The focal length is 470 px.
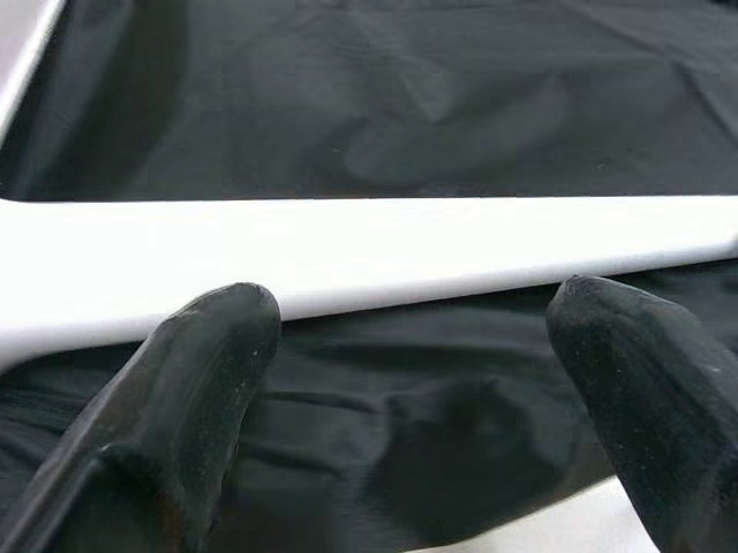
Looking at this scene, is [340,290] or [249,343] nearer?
[249,343]

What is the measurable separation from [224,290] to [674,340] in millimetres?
75

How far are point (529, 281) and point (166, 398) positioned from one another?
4.45 inches

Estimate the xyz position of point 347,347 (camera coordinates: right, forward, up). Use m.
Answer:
(-0.008, 0.134, -0.021)

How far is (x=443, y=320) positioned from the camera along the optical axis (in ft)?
0.466

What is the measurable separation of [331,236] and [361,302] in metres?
0.020

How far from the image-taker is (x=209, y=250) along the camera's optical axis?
0.119 m

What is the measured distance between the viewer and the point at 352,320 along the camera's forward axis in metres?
0.136

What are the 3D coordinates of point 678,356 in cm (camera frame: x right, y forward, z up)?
(4.3, 6.6, -1.2)

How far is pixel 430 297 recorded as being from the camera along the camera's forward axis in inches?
5.31

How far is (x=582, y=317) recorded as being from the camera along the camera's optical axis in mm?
88

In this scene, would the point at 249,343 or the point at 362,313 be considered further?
the point at 362,313

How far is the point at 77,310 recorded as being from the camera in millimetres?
102

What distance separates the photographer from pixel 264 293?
3.70 inches

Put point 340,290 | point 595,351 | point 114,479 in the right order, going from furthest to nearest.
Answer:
1. point 340,290
2. point 595,351
3. point 114,479

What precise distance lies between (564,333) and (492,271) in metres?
0.046

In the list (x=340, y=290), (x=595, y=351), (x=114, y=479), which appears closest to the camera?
(x=114, y=479)

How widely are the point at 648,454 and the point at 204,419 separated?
0.065 meters

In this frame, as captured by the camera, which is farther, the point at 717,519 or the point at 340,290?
the point at 340,290

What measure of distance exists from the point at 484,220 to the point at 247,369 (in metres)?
0.092

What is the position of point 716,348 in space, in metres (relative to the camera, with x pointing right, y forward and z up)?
(0.049, 0.068, -0.011)

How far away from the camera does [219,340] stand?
0.246ft

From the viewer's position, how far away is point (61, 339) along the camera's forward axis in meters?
0.101
